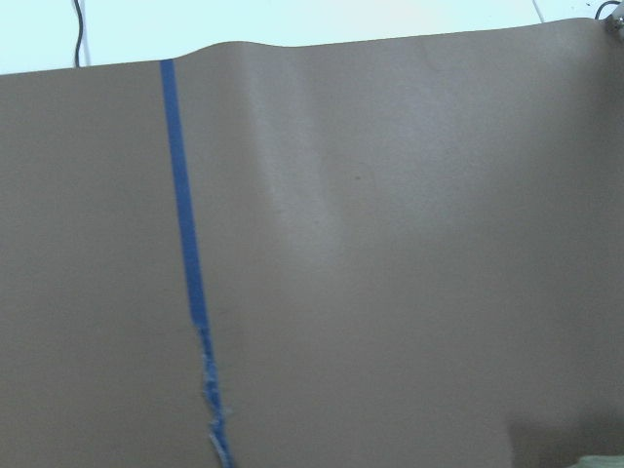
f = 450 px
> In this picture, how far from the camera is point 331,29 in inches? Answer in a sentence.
Point 331,29 sits about 19.8 inches away.
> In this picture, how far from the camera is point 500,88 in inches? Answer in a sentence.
Point 500,88 sits about 14.1 inches away.
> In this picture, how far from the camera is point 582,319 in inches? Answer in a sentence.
Point 582,319 sits about 11.8 inches away.
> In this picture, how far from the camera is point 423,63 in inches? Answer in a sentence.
Point 423,63 sits about 14.2 inches away.
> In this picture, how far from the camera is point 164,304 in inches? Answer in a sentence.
Point 164,304 sits about 11.3 inches away.
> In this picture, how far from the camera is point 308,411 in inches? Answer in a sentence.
Point 308,411 sits about 10.6 inches away.
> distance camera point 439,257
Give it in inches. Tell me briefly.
About 12.1 inches.
